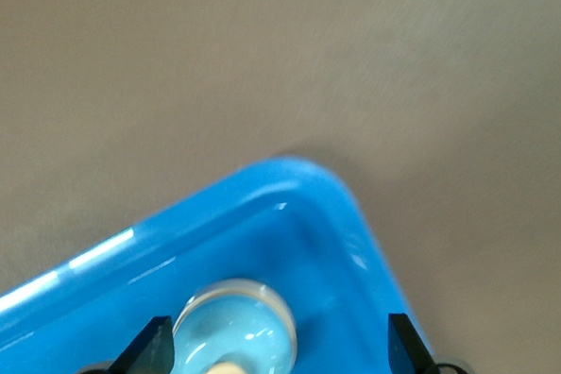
Query: To get my fingers lined up with the blue bell at pixel (231, 351), which way and how far do I move sideways? Measure in cm. Number only. Positive means right.
Result: -2.1
Query: Please give the horizontal and the vertical move that line up the jaws with the bright blue tray at pixel (321, 210). Measure in cm. Number only. Positive means right and down.
Result: 1.9, -4.9
Query: For the gripper to line up with the blue bell at pixel (231, 351), what vertical move in the end effector's frame is needed? Measure in cm. Number only. Use signs: + is down.
Result: 1.2
